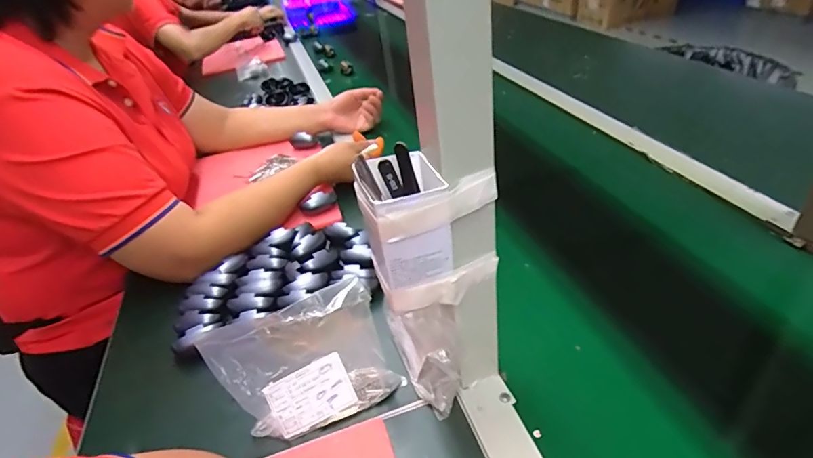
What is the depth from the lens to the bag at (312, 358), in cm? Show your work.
Edges: (202, 359), (369, 292)
Physical size parallel to the image plane ≈ 15.8 cm
Size in the image = √((369 − 202)² + (359 − 292)²) = 180 px
Focal length ≈ 460 px
Distance = focal length × physical size ÷ size in the image = 460 × 15.8 ÷ 180 = 40.4 cm
